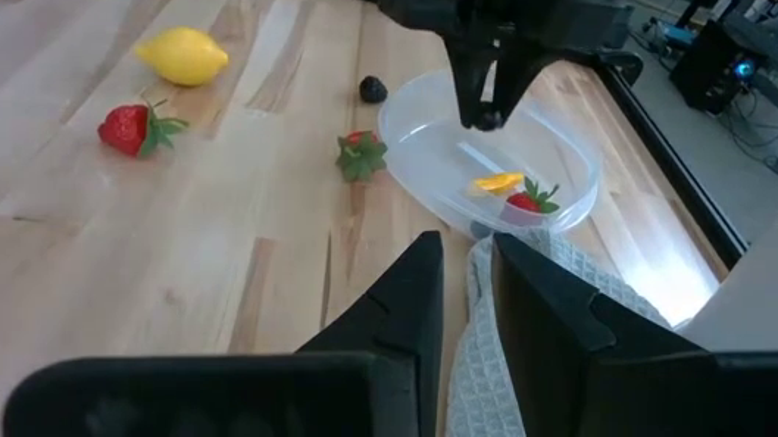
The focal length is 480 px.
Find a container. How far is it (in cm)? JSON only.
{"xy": [443, 155], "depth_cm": 40.8}
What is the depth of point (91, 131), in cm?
30.5
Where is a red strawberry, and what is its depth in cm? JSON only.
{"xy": [133, 130], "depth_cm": 29.0}
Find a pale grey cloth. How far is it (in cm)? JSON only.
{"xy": [483, 400], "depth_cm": 21.5}
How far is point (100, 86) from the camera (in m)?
0.34
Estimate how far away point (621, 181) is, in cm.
48.5
